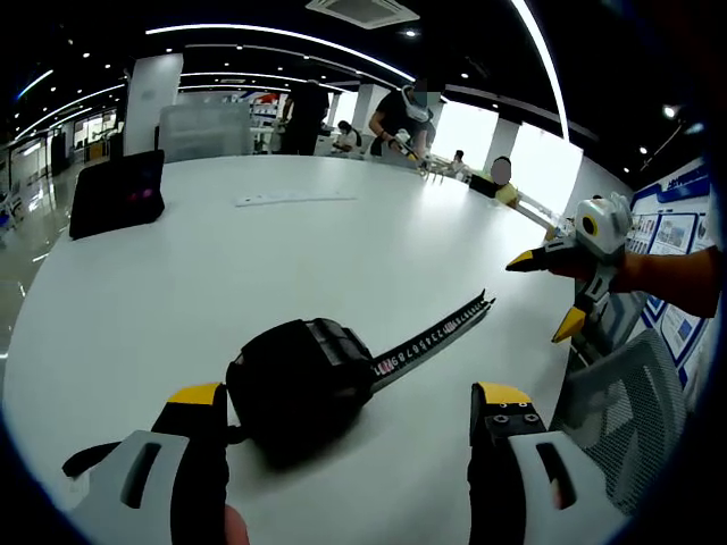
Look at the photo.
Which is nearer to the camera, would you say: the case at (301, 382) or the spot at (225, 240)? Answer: The case at (301, 382)
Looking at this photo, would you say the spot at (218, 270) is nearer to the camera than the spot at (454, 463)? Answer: No
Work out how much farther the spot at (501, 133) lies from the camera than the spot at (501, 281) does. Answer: 372.3 cm
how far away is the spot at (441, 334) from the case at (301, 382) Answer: 19.3 cm
